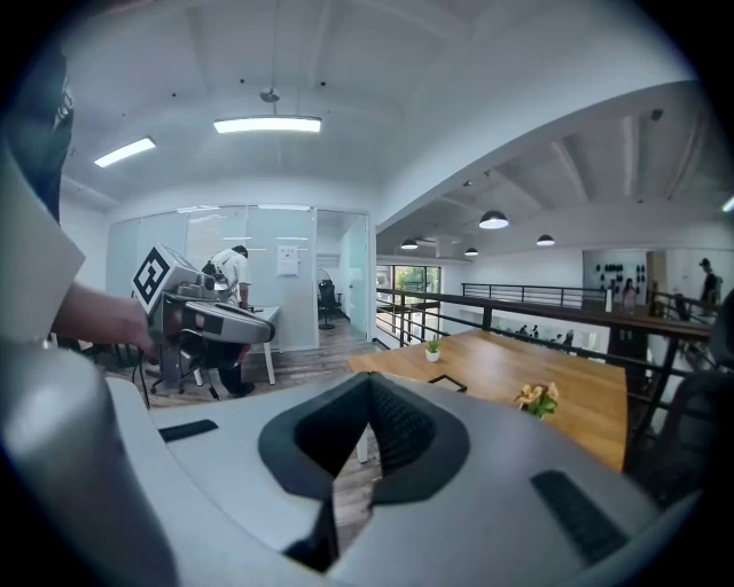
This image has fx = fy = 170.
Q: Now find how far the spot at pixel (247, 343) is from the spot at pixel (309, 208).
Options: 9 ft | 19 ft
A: 9 ft
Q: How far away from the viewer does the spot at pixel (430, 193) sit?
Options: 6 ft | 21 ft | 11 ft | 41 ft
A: 6 ft
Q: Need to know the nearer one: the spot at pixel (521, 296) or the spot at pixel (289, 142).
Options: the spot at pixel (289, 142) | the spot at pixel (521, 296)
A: the spot at pixel (289, 142)
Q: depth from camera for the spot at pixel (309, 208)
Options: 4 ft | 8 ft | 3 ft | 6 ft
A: 8 ft
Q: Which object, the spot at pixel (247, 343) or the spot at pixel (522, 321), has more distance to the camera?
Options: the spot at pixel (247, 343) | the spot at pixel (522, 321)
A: the spot at pixel (522, 321)
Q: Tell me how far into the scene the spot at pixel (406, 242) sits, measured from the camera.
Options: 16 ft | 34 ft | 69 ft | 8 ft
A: 16 ft
